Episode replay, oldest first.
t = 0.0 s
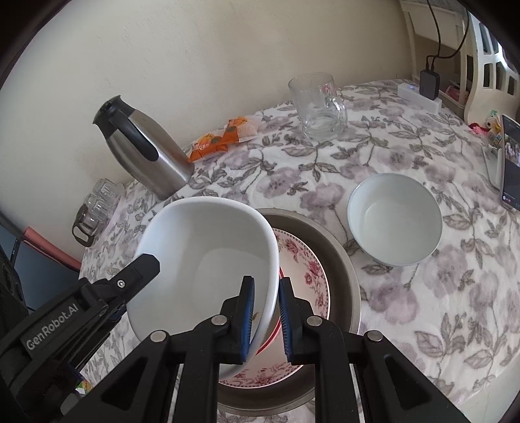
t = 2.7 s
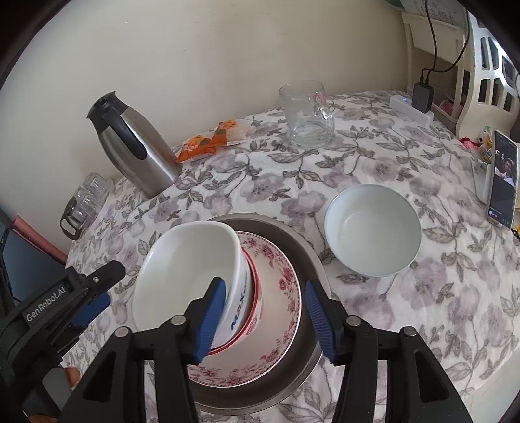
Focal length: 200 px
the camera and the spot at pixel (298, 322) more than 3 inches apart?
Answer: yes
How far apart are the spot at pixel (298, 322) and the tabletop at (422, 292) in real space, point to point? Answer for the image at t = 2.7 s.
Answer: about 6.5 inches
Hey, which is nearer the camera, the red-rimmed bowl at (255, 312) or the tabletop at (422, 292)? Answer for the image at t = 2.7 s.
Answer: the red-rimmed bowl
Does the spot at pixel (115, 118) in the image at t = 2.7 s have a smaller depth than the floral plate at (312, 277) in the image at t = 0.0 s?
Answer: no
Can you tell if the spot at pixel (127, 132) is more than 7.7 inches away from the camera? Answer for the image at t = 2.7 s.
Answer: yes
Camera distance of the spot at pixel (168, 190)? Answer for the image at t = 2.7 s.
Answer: about 16.0 inches
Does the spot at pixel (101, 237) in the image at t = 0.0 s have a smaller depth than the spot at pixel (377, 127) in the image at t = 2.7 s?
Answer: no
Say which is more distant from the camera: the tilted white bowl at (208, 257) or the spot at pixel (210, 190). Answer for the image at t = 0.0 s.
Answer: the spot at pixel (210, 190)
